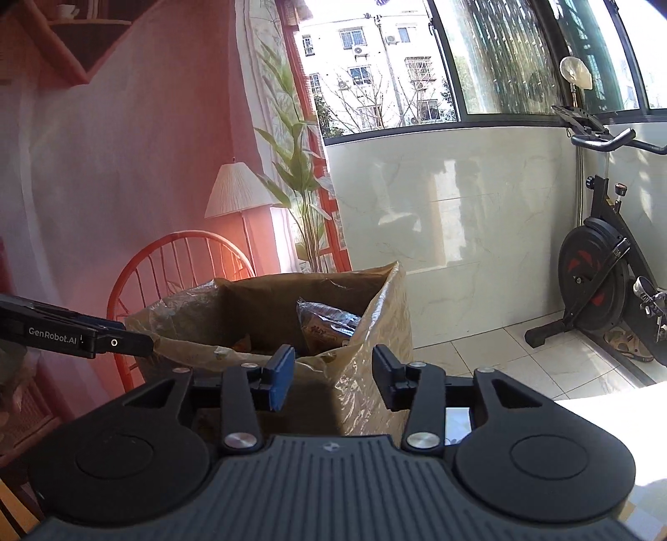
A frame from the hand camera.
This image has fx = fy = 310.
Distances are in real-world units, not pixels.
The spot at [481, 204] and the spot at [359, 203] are 0.555 m apart.
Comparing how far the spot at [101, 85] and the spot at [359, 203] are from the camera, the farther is the spot at [359, 203].
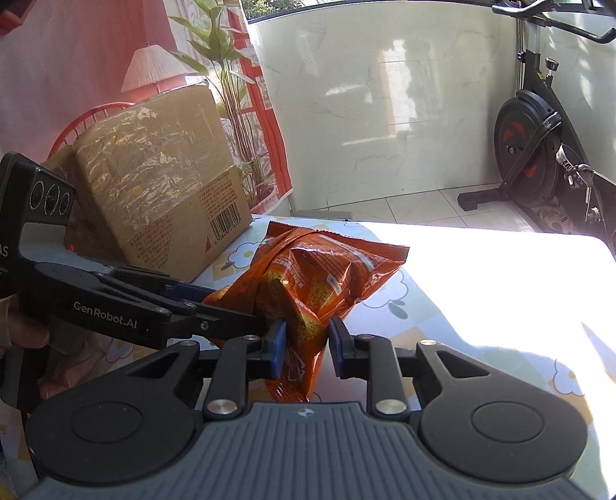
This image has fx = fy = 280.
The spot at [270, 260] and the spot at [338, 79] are 1.220 m apart.
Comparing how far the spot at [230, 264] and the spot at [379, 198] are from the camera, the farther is the spot at [379, 198].
